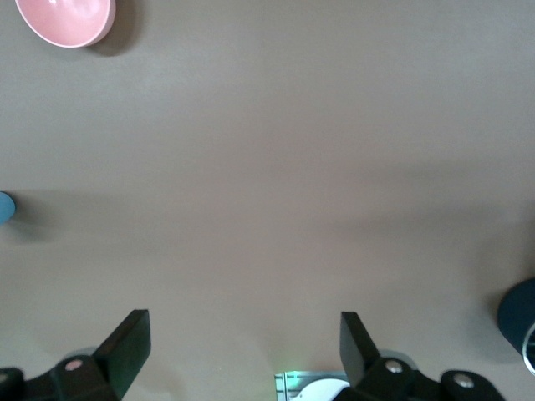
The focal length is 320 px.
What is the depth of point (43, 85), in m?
0.535
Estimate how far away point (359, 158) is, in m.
0.543
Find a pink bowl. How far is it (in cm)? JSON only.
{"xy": [66, 19], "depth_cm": 49.5}
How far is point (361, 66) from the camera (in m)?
0.499
